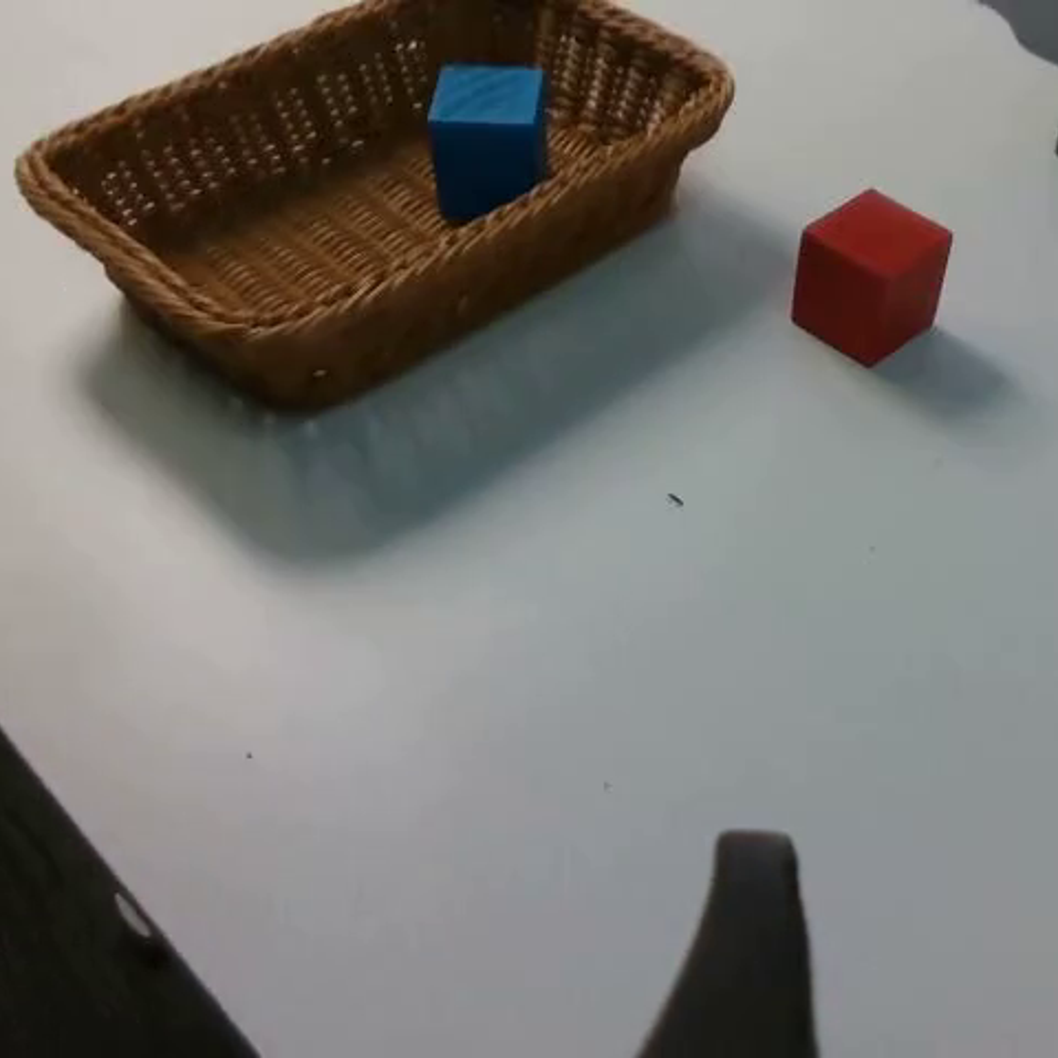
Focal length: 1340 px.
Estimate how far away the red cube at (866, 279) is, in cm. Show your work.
Real size ≈ 6.8 cm
Opposite edges: (832, 344), (905, 208)
Size in the image = √((905 − 832)² + (344 − 208)²) = 154 px
Distance from the camera = focal length × real size ÷ size in the image = 1340 × 6.8 ÷ 154 = 59.2 cm
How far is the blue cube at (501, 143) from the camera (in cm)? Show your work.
Real size ≈ 5.3 cm
Opposite edges: (430, 143), (545, 143)
Size in the image = 545 − 430 = 115 px
Distance from the camera = focal length × real size ÷ size in the image = 1340 × 5.3 ÷ 115 = 61.8 cm
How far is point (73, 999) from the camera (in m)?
1.081
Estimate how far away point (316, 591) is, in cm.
51.3
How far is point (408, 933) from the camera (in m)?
0.419
